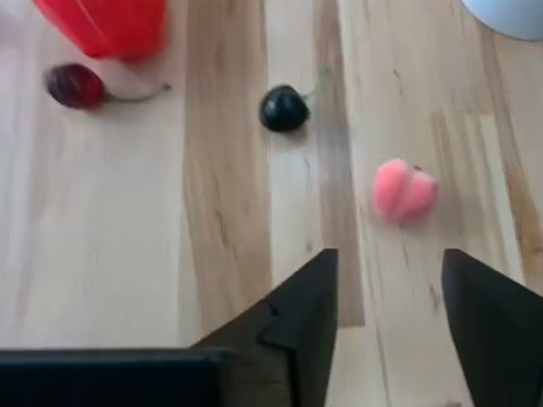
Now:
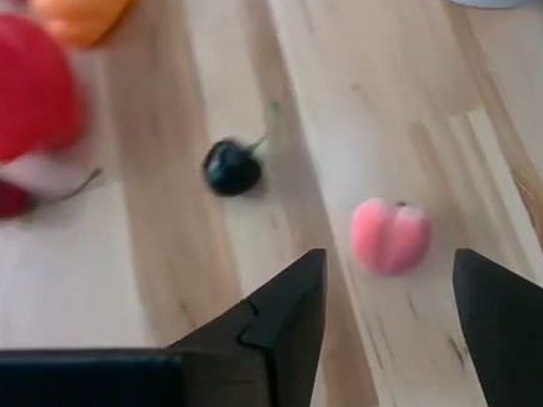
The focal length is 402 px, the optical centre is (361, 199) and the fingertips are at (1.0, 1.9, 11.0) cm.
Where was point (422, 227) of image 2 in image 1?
[432, 189]
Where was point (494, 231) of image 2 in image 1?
[482, 214]
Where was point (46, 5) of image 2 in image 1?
out of view
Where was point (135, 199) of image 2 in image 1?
[193, 117]
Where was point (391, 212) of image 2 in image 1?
[409, 172]
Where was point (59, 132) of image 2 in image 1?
[143, 45]
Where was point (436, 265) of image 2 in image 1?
[433, 227]
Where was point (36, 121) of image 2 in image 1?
[128, 30]
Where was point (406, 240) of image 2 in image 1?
[417, 197]
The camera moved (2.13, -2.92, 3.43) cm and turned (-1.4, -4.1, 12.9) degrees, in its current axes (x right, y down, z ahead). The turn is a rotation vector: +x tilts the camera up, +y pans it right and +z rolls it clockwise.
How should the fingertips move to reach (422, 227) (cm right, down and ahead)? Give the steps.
Match in image 1: (432, 189)
Lens distortion: small
Corrected for the turn = (432, 189) rotated by (1.4, 4.1, -12.9) degrees = (457, 160)
Parallax in y = 160 − 227 = -67 px
Pixels from centre = 160 − 199 = -39 px
Depth = (focal length × move down − pixels from centre × move ahead) ÷ parallax = (402 × (-2.92) − (-39) × 3.43) ÷ (-67) = (-1173.84 − (-133.77)) ÷ (-67) = -1040.07 ÷ (-67) = 15.5 cm
Right of the camera = (x − centre x) × depth ÷ focal length = (422 − 361) × 15.5 ÷ 402 = 2.4 cm
Down from the camera = (y − centre y) × depth ÷ focal length = (227 − 199) × 15.5 ÷ 402 = 1.1 cm
Offset = (right, down, depth) − fingertips = (2.4, 1.1, 15.5) − (1.0, 1.9, 11.0) = (1.4, -0.8, 4.5) cm
Between the fingers? no
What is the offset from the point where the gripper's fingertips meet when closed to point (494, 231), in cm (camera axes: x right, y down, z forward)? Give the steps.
Match in image 1: (482, 214)
Lens distortion: small
Corrected for the turn = (482, 214) rotated by (1.4, 4.1, -12.9) degrees = (513, 173)
Parallax in y = 173 − 231 = -58 px
Pixels from centre = 173 − 199 = -26 px
Depth = (focal length × move down − pixels from centre × move ahead) ÷ parallax = (402 × (-2.92) − (-26) × 3.43) ÷ (-58) = (-1173.84 − (-89.18)) ÷ (-58) = -1084.66 ÷ (-58) = 18.7 cm
Right of the camera = (x − centre x) × depth ÷ focal length = (494 − 361) × 18.7 ÷ 402 = 6.2 cm
Down from the camera = (y − centre y) × depth ÷ focal length = (231 − 199) × 18.7 ÷ 402 = 1.5 cm
Offset = (right, down, depth) − fingertips = (6.2, 1.5, 18.7) − (1.0, 1.9, 11.0) = (5.2, -0.4, 7.7) cm
Between the fingers? no
